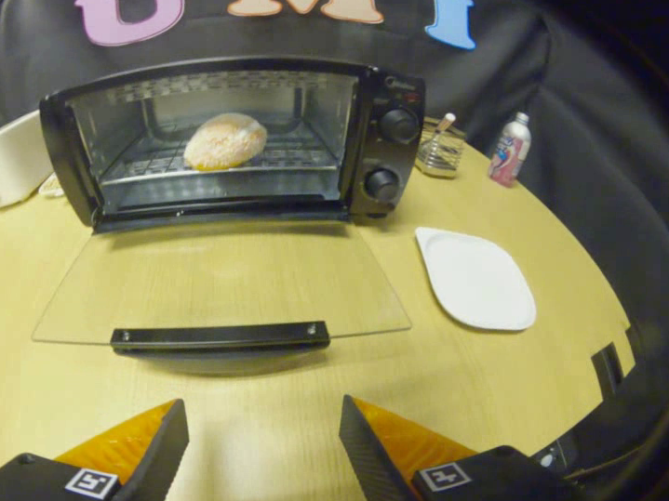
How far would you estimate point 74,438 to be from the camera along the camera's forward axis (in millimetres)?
106

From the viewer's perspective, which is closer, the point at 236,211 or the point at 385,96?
the point at 385,96

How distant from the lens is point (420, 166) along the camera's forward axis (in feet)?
1.685

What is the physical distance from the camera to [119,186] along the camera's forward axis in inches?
9.64

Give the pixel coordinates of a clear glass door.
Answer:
(221, 283)

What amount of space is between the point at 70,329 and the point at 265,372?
6.77 inches

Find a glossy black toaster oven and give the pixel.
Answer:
[233, 144]

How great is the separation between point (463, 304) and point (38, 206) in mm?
603

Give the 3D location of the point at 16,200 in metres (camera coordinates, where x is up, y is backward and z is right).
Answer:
(0.137, -0.304, -0.533)

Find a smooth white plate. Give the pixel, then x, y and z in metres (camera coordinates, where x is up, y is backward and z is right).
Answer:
(475, 279), at (-0.028, -0.294, 0.149)

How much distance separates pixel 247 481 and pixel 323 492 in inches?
1.81

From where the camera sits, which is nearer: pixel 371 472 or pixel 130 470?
pixel 130 470

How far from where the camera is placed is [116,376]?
0.509ft

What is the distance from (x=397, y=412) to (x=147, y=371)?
17.8cm

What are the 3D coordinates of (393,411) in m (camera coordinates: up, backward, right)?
(-0.120, -0.176, 0.045)

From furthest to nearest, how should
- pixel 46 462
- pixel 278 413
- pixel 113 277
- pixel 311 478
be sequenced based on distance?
pixel 113 277 > pixel 278 413 > pixel 311 478 > pixel 46 462

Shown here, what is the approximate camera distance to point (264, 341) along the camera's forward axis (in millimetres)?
163

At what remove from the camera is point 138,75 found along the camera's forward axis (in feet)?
0.530

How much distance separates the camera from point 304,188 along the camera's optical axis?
1.011ft

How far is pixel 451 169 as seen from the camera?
0.511 meters
